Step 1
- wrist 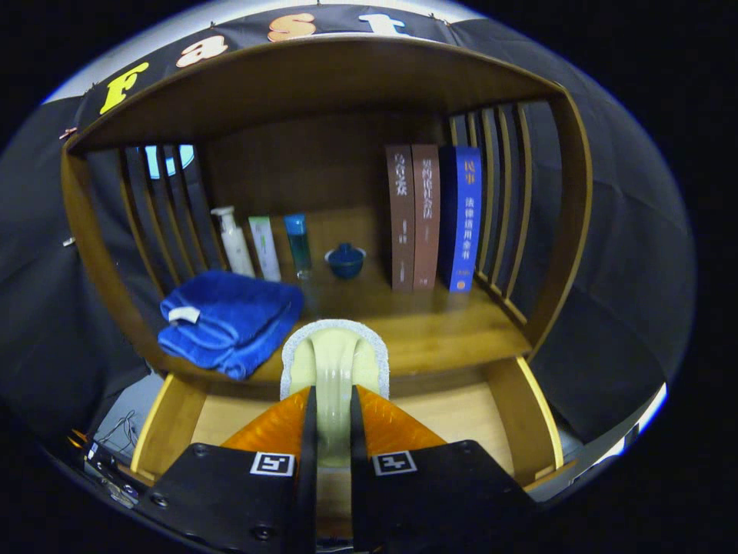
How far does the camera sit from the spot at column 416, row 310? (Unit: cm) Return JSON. {"value_cm": 37.7}
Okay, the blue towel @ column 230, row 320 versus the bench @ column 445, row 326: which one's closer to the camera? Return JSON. {"value": "blue towel"}
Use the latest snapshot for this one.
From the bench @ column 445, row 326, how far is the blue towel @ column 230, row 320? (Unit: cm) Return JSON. {"value_cm": 28.8}
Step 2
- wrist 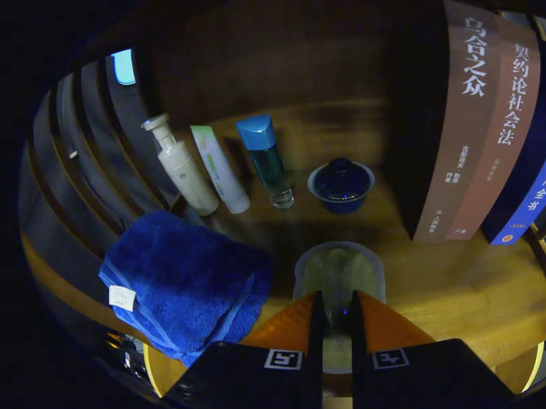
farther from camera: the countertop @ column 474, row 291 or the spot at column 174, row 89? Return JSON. {"value": "spot at column 174, row 89"}
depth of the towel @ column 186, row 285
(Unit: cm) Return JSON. {"value_cm": 17.3}
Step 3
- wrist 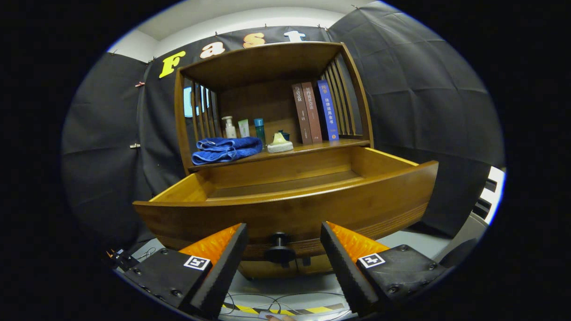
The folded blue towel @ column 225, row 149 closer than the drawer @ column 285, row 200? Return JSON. {"value": false}
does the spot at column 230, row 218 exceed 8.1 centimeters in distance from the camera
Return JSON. {"value": true}
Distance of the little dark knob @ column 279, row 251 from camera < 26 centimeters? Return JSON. {"value": true}
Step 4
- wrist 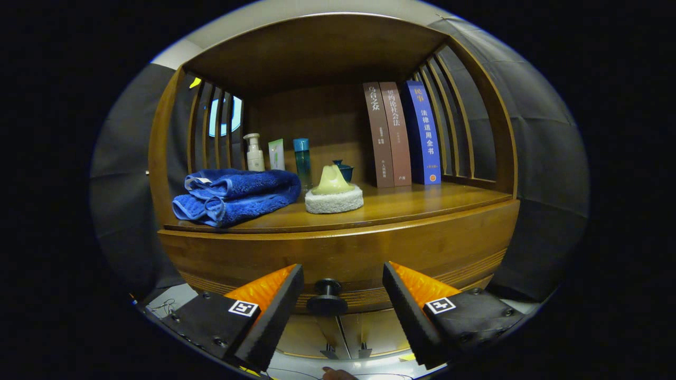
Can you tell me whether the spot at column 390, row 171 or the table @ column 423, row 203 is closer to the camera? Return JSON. {"value": "table @ column 423, row 203"}
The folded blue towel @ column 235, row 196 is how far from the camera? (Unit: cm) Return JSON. {"value_cm": 18.6}
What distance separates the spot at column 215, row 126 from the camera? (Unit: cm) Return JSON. {"value_cm": 30.7}
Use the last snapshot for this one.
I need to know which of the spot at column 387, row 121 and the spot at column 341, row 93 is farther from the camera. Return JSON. {"value": "spot at column 341, row 93"}
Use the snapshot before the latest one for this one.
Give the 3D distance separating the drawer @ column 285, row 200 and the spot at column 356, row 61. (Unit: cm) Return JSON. {"value_cm": 129.9}
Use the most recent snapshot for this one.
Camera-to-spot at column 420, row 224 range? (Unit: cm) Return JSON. {"value_cm": 14.4}
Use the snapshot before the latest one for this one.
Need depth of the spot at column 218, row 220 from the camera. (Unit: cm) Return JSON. {"value_cm": 15.5}
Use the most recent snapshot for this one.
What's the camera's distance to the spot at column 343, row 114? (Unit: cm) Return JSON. {"value_cm": 46.1}
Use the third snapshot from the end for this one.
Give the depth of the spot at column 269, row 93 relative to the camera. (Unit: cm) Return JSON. {"value_cm": 26.4}
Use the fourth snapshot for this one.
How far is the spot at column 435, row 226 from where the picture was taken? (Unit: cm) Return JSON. {"value_cm": 14.1}
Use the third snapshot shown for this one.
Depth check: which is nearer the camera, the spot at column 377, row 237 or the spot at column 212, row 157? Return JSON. {"value": "spot at column 377, row 237"}
